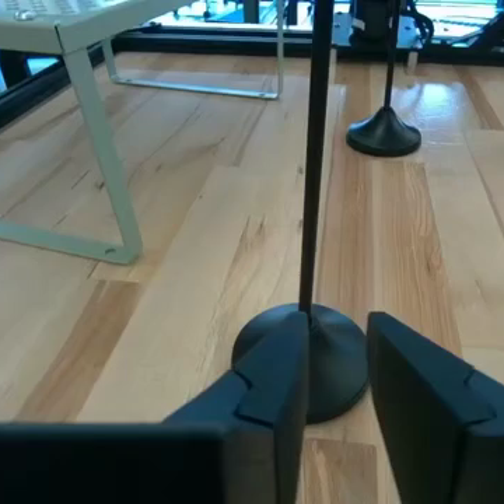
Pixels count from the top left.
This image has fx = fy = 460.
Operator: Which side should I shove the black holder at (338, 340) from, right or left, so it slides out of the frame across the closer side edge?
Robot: left
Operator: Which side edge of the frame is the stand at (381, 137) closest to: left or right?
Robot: right
